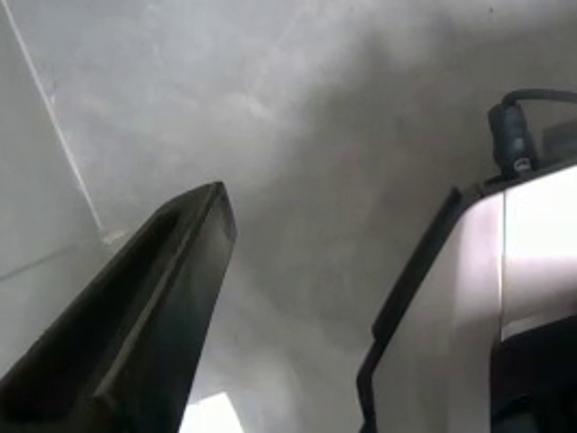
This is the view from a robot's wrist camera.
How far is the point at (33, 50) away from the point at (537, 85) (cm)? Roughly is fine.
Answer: approx. 46 centimeters
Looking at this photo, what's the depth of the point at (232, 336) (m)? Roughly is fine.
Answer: approx. 0.75 meters
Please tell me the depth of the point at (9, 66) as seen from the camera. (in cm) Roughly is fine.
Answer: approx. 69 centimeters
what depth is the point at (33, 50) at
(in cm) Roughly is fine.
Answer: approx. 72 centimeters
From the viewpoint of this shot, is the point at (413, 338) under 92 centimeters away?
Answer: yes
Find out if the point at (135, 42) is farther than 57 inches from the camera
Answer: no
